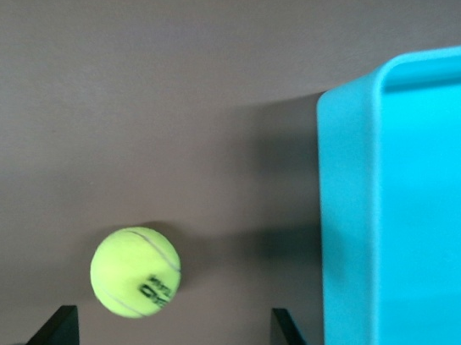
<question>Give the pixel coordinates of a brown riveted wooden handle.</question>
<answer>Not in this picture.</answer>
